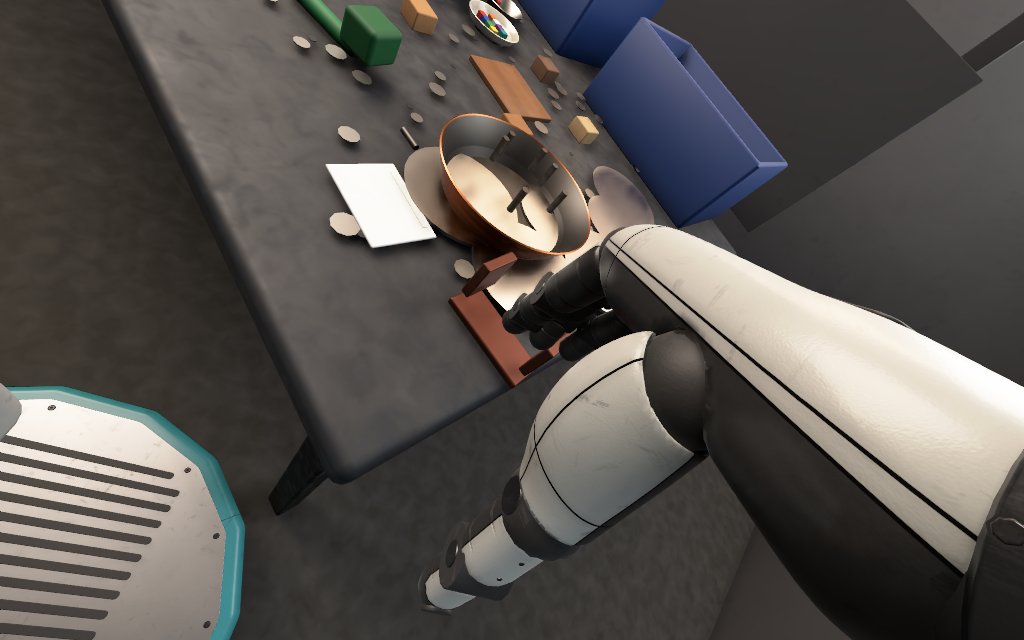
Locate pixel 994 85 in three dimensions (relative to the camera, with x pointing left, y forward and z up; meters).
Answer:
(-1.638, 1.340, 0.796)

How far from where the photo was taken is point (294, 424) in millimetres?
985

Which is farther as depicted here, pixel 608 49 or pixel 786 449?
pixel 608 49

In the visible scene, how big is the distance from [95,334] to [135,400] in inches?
6.87

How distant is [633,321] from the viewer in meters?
0.129

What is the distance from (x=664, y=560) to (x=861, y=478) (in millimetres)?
1656

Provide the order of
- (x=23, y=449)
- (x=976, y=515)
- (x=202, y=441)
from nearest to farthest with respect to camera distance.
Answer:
(x=976, y=515), (x=23, y=449), (x=202, y=441)

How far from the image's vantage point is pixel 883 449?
0.201 feet

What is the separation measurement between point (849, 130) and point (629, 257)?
4.391 ft

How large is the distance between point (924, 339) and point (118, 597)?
86.1cm

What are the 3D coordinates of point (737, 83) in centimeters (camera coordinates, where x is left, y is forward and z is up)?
(-67.7, 118.4, 71.0)

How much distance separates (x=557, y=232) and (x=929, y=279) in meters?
1.834

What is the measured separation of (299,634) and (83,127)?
4.496 feet

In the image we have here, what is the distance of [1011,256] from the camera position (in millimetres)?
1415

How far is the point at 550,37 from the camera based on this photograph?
3.543 ft

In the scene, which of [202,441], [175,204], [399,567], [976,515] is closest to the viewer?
[976,515]

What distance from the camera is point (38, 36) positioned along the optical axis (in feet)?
3.585

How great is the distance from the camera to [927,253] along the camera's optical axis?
61.20 inches

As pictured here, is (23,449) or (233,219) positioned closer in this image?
(233,219)

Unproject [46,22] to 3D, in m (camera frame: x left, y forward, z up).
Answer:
(1.324, 1.123, 0.846)

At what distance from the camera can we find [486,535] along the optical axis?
5.56 inches

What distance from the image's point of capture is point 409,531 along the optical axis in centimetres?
101.1

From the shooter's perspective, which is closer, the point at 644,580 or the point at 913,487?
the point at 913,487
